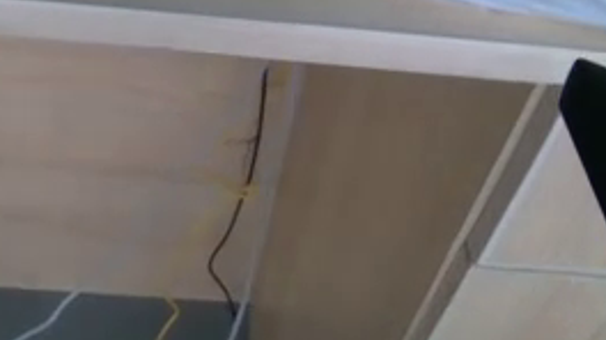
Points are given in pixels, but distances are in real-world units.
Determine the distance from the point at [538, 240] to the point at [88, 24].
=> 10.4 inches
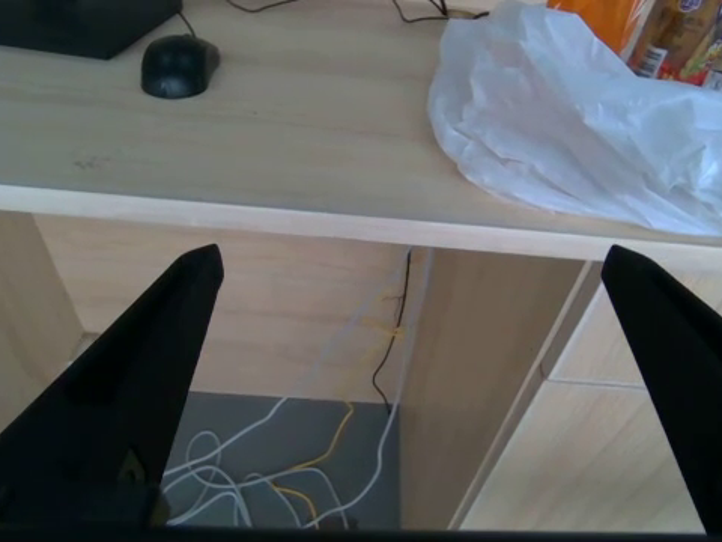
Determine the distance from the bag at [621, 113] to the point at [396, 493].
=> 39.7 inches
